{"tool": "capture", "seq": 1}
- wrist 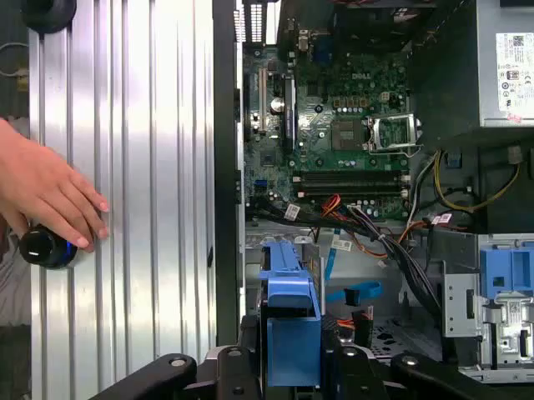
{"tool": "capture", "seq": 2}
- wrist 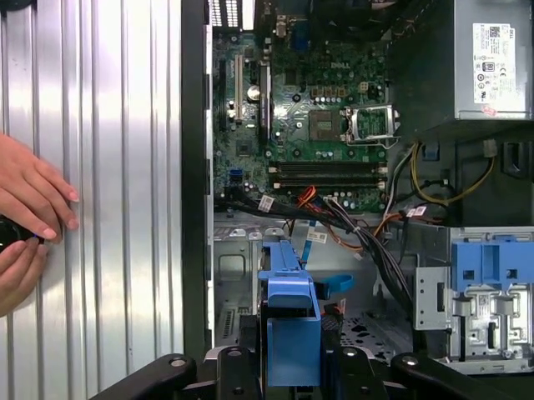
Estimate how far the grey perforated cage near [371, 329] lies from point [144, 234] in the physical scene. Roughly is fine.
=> 0.33 m
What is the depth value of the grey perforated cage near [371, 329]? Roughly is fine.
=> 0.42 m
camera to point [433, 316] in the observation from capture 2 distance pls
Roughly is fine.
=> 0.32 m
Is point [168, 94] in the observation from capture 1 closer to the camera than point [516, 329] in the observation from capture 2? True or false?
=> false
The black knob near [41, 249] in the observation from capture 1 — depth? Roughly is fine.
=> 0.42 m
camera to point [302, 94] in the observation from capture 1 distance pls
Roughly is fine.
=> 0.46 m
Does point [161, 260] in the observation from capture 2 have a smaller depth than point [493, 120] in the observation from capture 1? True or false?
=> false
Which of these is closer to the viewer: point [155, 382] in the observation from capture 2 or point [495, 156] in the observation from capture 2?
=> point [155, 382] in the observation from capture 2
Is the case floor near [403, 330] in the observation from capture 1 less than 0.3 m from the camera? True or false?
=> false
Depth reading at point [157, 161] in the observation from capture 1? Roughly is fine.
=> 0.48 m
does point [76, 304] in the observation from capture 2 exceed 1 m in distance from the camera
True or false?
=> false
